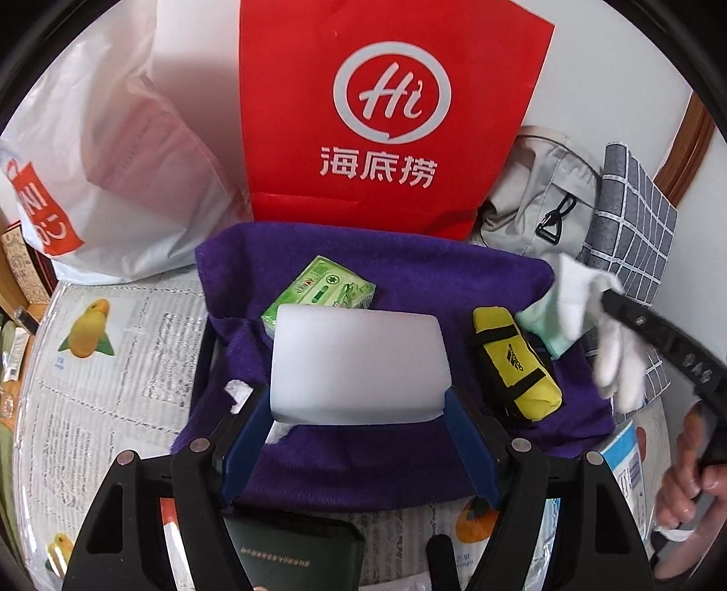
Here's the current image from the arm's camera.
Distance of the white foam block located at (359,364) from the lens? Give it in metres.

Depth: 0.115 metres.

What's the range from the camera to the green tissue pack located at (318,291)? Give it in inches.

Roughly 7.7 inches.

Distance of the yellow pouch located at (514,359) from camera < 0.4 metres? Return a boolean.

True

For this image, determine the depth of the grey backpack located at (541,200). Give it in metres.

Its depth is about 0.241 metres.

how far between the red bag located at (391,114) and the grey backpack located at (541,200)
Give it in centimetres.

Estimated: 19.5 centimetres.

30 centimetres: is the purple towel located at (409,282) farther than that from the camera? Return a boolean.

False

